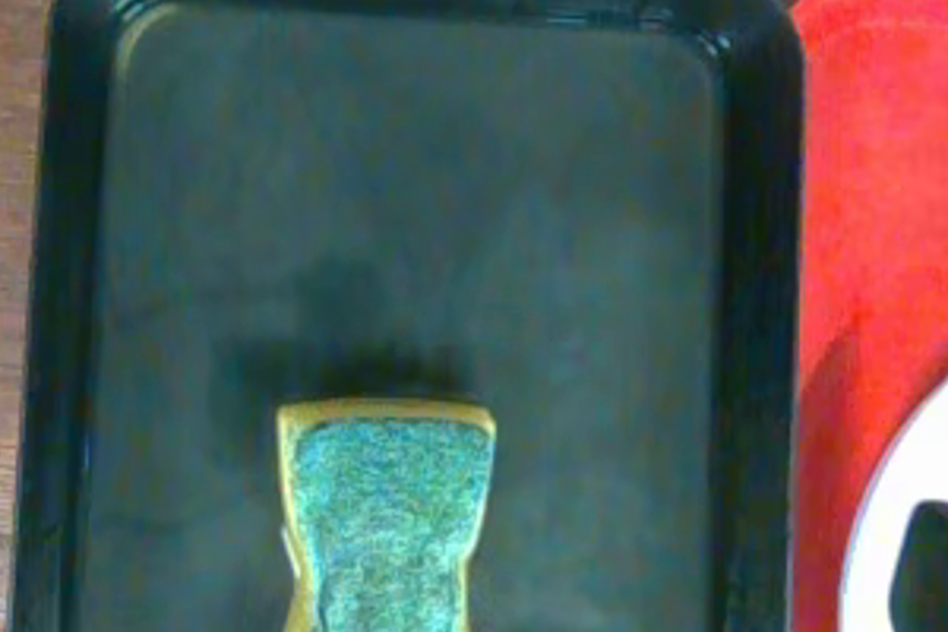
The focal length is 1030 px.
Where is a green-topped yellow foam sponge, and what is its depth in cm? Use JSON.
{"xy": [383, 456], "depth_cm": 25.6}
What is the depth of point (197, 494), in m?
0.280
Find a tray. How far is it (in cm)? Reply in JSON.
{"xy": [418, 165], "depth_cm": 29.0}
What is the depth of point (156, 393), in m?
0.281
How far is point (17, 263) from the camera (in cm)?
28.4
